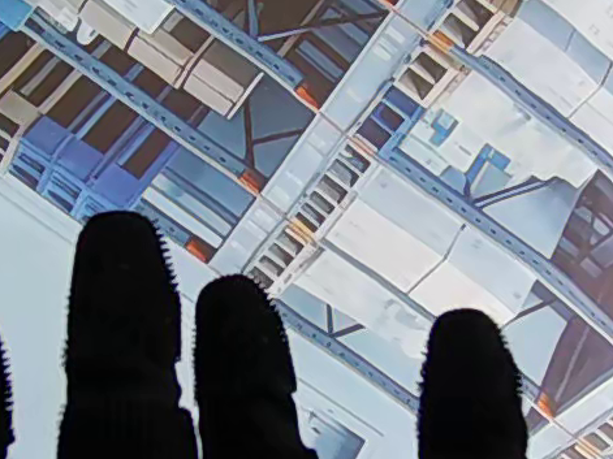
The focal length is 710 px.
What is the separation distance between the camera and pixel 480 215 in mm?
616

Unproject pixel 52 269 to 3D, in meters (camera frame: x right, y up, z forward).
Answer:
(-0.168, -0.027, 0.459)

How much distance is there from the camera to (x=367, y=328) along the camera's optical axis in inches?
20.97

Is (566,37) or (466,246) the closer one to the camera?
(466,246)

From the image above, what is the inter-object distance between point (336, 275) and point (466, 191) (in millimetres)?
154

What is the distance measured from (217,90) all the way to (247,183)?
7.8 cm

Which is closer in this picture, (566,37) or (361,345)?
(361,345)

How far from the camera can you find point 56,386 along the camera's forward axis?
0.439 m

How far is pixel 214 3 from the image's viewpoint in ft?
1.895

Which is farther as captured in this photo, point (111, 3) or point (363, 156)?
point (363, 156)

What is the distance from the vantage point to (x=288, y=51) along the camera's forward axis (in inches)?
23.28

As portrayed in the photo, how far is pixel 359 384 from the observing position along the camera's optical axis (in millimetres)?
514

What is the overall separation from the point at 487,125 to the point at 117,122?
1.079 ft

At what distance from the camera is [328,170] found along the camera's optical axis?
0.566 metres

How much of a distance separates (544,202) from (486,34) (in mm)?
169

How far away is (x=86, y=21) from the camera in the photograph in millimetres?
525

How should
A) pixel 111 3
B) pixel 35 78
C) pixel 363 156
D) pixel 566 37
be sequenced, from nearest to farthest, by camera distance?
pixel 35 78
pixel 111 3
pixel 363 156
pixel 566 37

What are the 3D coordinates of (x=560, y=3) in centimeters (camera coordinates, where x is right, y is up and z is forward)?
(25.4, 22.7, 75.2)

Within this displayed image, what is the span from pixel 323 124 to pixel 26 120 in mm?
227

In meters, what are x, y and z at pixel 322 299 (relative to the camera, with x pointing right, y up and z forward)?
(0.011, -0.053, 0.525)

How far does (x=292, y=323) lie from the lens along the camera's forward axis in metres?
0.508

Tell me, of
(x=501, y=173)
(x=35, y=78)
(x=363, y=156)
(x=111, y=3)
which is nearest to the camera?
(x=35, y=78)

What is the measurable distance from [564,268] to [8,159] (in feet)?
1.523
